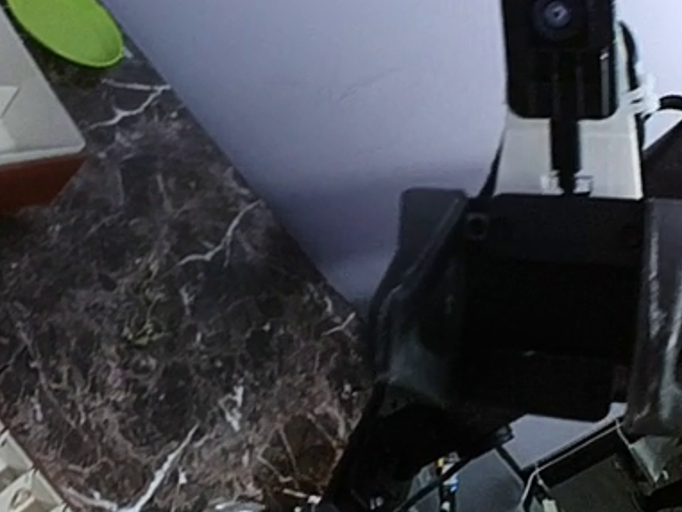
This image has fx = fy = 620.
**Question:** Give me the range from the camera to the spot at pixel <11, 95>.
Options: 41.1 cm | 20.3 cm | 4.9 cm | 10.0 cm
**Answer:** 41.1 cm

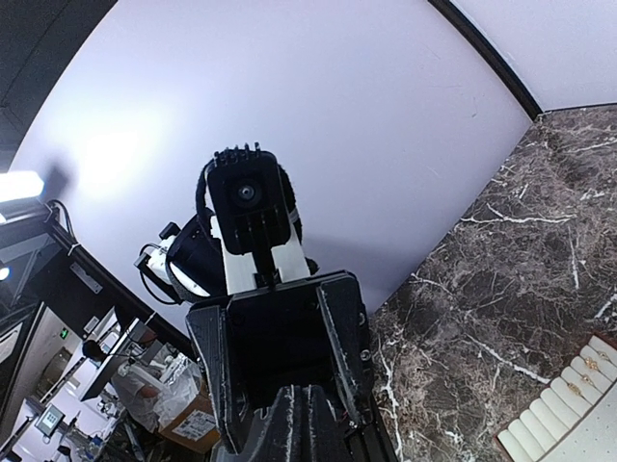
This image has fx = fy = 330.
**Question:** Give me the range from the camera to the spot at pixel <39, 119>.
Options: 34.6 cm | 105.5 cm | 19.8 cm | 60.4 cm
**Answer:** 60.4 cm

